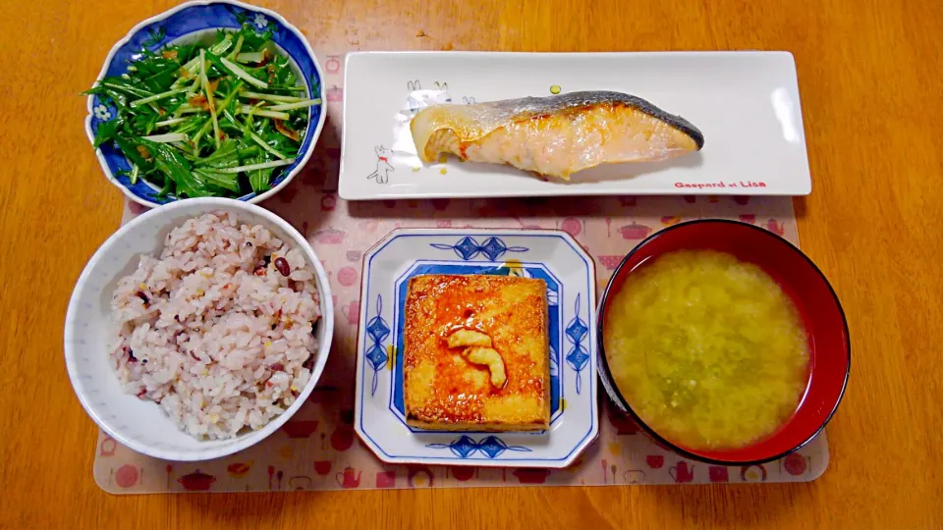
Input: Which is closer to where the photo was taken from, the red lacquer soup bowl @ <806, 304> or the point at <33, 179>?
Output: red lacquer soup bowl @ <806, 304>
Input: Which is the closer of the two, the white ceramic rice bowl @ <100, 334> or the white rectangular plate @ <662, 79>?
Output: white ceramic rice bowl
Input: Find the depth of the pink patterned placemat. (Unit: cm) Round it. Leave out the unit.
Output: 39
